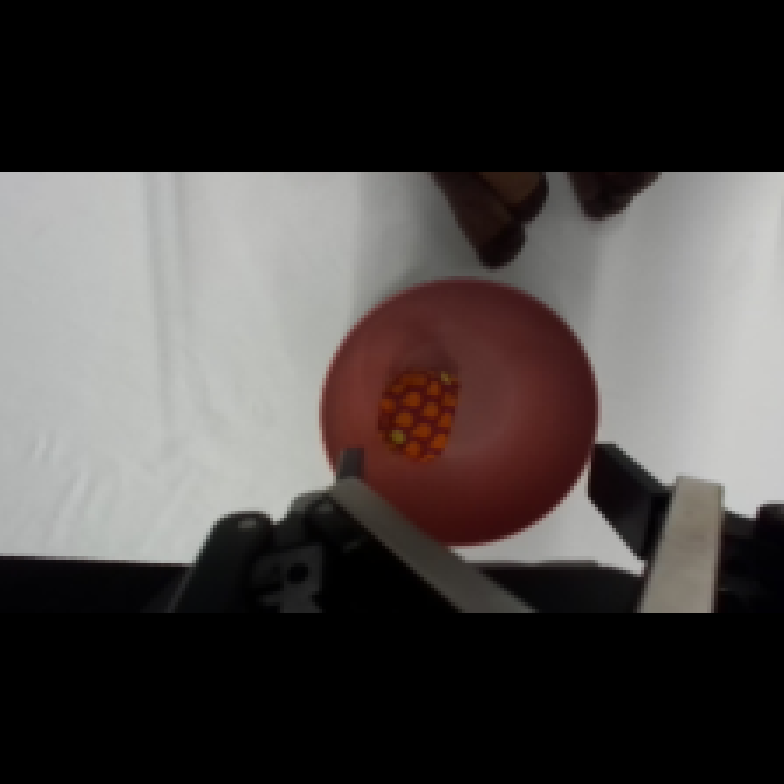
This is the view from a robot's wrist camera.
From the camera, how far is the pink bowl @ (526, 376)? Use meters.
0.302 m
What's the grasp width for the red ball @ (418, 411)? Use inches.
2.1 in
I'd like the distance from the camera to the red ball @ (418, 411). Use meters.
0.298 m
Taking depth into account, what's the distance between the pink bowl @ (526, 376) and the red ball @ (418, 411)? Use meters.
0.082 m
